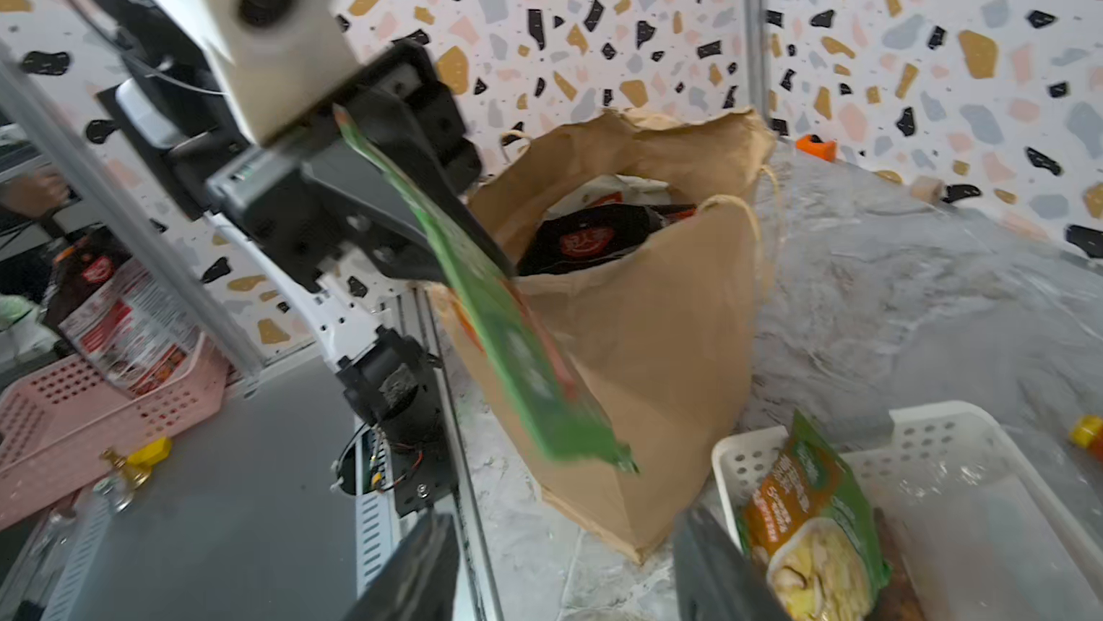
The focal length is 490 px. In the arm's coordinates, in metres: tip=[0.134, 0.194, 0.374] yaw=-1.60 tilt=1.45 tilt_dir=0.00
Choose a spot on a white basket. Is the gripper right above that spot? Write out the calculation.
White basket: at (950, 431)
Spot straight below the gripper: below the picture
Offset right in the picture: about 0.233 m
Offset up in the picture: about 0.197 m
Picture right, in the arm's axes = (cos(yaw), sin(yaw)) = (cos(-1.60), sin(-1.60)) = (-0.029, -1.000)
Picture up, in the arm's axes = (-sin(yaw), cos(yaw)) = (1.000, -0.029)
Move = offset right * picture right + offset up * picture up = 0.233 * (-0.029, -1.000) + 0.197 * (1.000, -0.029) = (0.190, -0.239) m
Target = tip + move = (0.134, 0.194) + (0.190, -0.239) = (0.324, -0.045) m
Length of the move = sqrt(0.190^2 + (-0.239)^2) = 0.305 m
Lined up (within 0.02 m)? 0.305 >= 0.02, so no
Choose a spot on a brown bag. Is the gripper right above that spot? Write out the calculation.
Brown bag: at (651, 317)
Spot straight below the gripper: below the picture
Offset right in the picture: about 0.023 m
Offset up in the picture: about 0.192 m
Picture right, in the arm's axes = (cos(yaw), sin(yaw)) = (cos(-1.60), sin(-1.60)) = (-0.029, -1.000)
Picture up, in the arm's axes = (-sin(yaw), cos(yaw)) = (1.000, -0.029)
Move = offset right * picture right + offset up * picture up = 0.023 * (-0.029, -1.000) + 0.192 * (1.000, -0.029) = (0.191, -0.029) m
Target = tip + move = (0.134, 0.194) + (0.191, -0.029) = (0.325, 0.165) m
Length of the move = sqrt(0.191^2 + (-0.029)^2) = 0.193 m
Lined up (within 0.02 m)? 0.193 >= 0.02, so no
